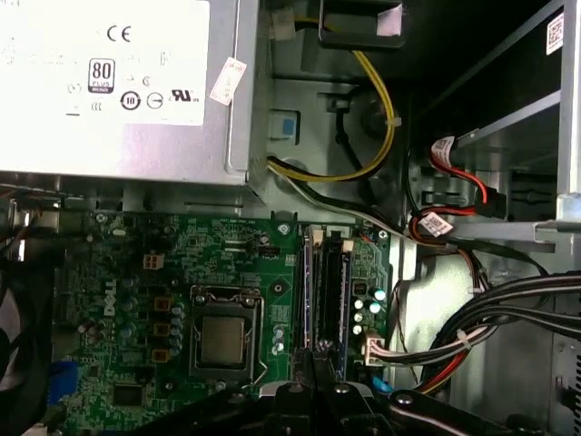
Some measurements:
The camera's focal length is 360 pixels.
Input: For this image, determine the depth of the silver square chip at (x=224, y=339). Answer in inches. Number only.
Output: 10.0
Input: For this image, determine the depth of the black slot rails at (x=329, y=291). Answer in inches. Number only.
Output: 9.9
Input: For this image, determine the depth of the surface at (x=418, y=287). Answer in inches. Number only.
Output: 11.0
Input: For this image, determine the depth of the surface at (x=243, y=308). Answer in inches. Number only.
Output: 10.1
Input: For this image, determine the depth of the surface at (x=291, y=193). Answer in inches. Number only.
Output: 10.7
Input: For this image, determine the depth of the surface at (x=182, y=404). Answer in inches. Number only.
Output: 10.2
